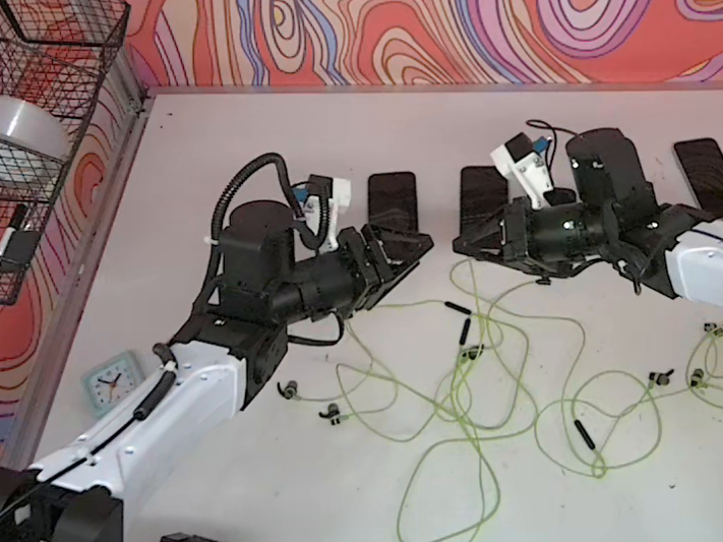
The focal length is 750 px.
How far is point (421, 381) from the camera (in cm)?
90.5
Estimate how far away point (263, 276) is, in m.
0.657
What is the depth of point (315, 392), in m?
0.907
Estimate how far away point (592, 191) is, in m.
0.727
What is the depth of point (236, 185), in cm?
64.4
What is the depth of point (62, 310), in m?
1.028
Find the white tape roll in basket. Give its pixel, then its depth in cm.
(21, 121), 75.3 cm
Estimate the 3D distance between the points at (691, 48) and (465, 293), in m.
0.568
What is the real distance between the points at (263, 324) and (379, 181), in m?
0.463
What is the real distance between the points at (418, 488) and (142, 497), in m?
0.412
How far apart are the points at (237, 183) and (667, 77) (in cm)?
83.6
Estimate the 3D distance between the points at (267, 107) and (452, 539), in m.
0.737
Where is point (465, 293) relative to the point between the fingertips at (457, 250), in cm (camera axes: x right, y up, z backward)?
1.1, -7.3, -14.3
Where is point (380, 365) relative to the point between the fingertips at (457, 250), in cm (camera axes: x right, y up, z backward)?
-9.4, -15.2, -8.5
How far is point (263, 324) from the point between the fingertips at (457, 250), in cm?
24.1
